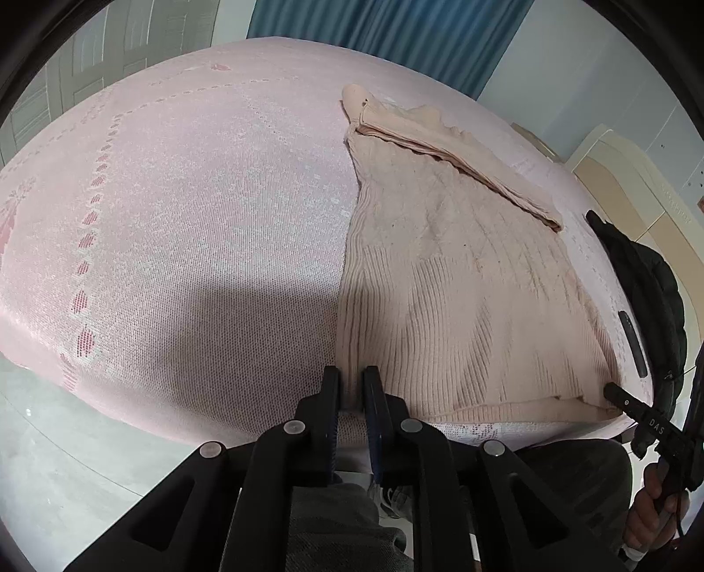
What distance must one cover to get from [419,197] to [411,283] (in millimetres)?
104

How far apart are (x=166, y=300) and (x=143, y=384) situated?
0.04 meters

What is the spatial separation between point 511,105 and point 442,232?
96.80 inches

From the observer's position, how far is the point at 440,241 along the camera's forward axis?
0.19m

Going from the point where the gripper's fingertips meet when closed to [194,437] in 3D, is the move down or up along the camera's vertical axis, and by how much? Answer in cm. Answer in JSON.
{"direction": "down", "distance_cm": 2.6}

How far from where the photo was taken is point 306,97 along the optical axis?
1.035 ft

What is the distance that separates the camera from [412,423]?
7.8 cm

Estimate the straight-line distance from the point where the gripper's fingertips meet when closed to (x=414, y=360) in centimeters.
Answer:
3.6

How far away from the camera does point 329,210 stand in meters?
0.18

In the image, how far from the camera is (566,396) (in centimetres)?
16.0

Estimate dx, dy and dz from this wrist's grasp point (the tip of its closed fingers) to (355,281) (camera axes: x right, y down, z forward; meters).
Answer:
(0.004, -0.048, 0.023)

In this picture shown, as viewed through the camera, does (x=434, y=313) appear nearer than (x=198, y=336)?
No

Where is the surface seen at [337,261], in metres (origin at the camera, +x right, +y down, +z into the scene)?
(-0.007, -0.027, 0.162)

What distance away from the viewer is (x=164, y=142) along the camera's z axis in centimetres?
18.2

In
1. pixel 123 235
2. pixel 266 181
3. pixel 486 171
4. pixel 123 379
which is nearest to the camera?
pixel 123 379

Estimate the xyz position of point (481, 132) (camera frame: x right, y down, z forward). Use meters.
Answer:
(0.360, -0.471, 0.561)

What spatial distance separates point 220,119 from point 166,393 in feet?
0.94

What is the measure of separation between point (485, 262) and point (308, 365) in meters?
0.17

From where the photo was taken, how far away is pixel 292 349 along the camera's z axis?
0.13m

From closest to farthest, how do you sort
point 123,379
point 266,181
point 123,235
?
point 123,379
point 123,235
point 266,181

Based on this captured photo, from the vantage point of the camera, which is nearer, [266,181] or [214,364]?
[214,364]

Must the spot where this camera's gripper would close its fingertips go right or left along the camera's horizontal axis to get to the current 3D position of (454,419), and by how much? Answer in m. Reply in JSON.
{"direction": "right", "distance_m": 0.057}

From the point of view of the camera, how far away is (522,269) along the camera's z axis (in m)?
0.22

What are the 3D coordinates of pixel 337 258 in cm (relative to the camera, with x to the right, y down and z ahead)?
(-0.7, -2.9, 16.4)

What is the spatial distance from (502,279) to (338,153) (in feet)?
0.63

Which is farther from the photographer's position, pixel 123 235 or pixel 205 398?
pixel 123 235

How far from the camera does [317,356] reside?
129 millimetres
